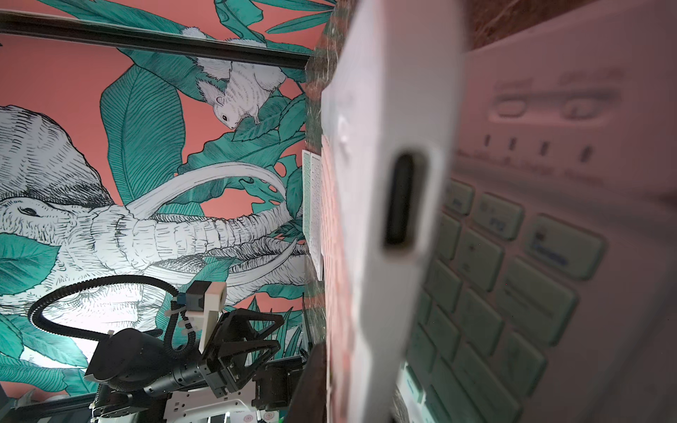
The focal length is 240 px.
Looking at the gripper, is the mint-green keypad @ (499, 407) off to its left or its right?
right
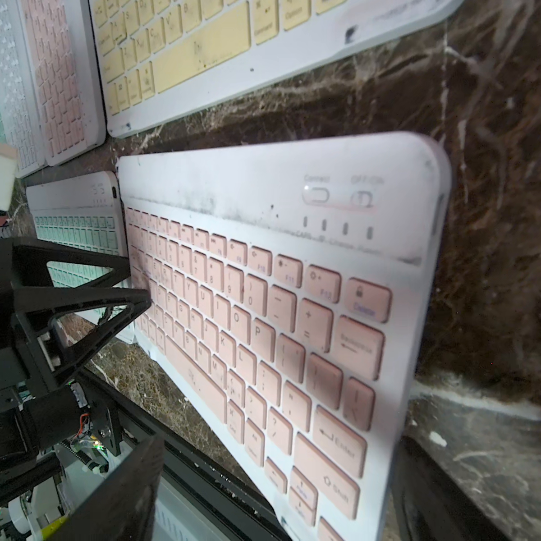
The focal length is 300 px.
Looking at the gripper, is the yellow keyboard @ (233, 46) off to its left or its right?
left
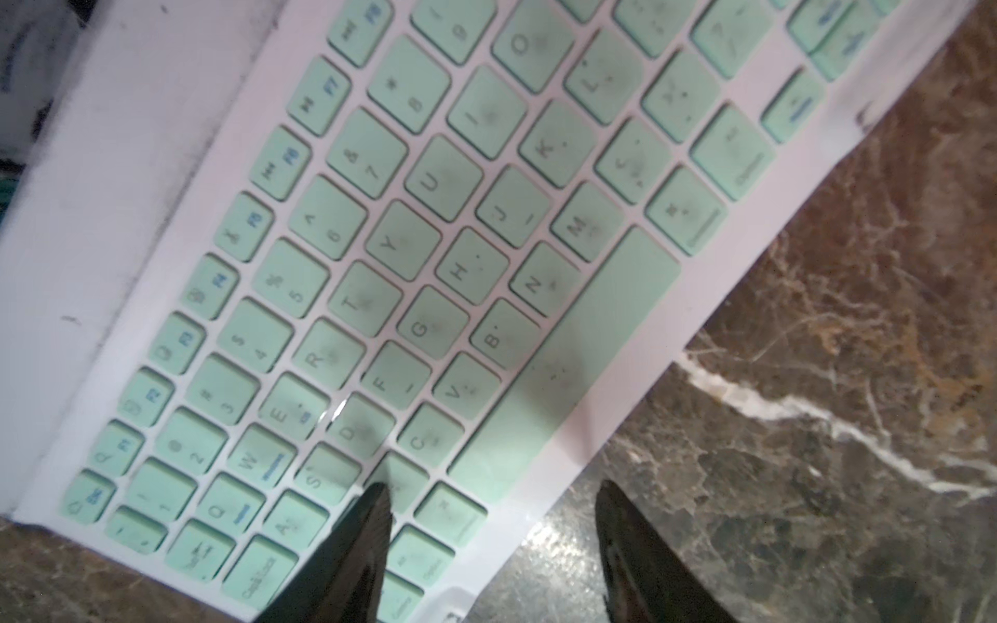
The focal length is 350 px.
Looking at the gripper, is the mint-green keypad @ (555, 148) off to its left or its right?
right
